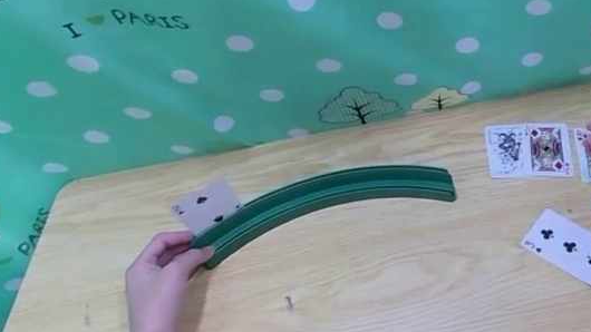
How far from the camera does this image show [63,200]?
766 millimetres

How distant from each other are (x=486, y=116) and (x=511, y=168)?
0.098 m

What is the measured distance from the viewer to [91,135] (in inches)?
27.66

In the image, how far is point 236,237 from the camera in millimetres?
618

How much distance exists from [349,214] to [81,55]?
330mm

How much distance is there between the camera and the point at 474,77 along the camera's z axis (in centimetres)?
60.3

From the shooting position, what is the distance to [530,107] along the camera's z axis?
64.0 cm

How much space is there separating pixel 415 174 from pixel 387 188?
0.036 metres

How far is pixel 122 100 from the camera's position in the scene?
640 mm

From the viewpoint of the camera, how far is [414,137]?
0.664 meters

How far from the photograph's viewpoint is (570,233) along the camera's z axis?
20.65 inches

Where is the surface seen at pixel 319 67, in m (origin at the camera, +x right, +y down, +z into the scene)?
(0.025, -0.119, 0.572)

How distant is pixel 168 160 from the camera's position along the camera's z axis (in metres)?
0.753

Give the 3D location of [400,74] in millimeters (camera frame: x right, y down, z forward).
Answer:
(120, -115, 589)

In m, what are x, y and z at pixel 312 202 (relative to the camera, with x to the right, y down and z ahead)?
(0.021, 0.043, 0.604)
